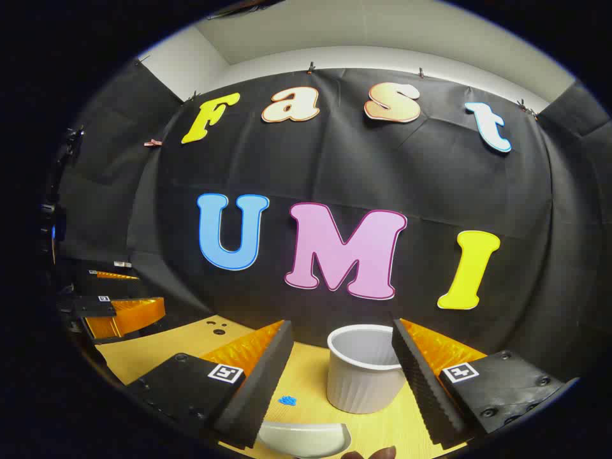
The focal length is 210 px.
The spot at (486, 304) appears at a camera distance of 40.6 cm.
From the viewpoint of this photo, the spot at (224, 175) is 68.4 cm away.
The spot at (380, 95) has a depth from the camera of 50.2 cm.
Between the spot at (327, 80) and the spot at (475, 278), the one more in the foreground is the spot at (475, 278).
By my estimate, the spot at (303, 171) is 58.7 cm from the camera.
